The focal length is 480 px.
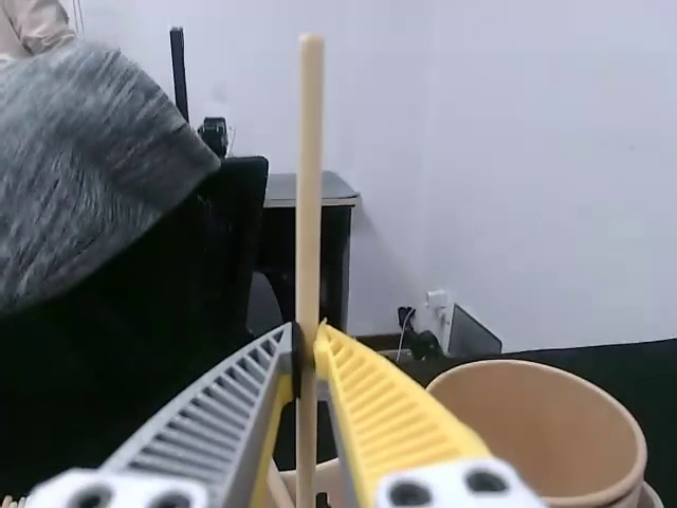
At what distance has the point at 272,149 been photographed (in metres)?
1.552

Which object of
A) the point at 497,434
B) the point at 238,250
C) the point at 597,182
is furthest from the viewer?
the point at 597,182

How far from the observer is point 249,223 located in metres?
0.576

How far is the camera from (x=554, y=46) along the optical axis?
0.944 meters

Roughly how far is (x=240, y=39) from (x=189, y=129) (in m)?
1.237

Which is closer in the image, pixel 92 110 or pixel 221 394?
pixel 221 394

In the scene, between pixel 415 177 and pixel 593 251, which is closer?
pixel 593 251

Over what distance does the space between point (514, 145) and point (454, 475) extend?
1.114m

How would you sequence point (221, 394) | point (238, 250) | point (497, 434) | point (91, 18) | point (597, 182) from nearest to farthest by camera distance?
point (221, 394) → point (497, 434) → point (238, 250) → point (597, 182) → point (91, 18)

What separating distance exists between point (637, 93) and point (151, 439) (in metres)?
0.922

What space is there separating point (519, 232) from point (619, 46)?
41.6 centimetres

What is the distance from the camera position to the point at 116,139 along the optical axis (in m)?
0.325

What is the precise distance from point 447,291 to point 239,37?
0.986 metres

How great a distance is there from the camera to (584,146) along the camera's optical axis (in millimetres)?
890

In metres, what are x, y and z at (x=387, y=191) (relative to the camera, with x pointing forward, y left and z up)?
(1.580, -0.200, 0.187)

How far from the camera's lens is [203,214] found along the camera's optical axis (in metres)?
0.553

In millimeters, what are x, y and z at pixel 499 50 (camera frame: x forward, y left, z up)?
(1112, -398, 454)

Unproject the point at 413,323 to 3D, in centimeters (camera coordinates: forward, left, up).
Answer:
(169.3, -30.3, -26.5)

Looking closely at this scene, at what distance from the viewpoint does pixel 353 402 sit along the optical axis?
99 mm

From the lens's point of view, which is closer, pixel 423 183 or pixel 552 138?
pixel 552 138

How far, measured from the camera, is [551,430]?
0.202 m

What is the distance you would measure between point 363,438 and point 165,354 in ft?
1.788

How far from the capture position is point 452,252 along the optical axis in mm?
1385
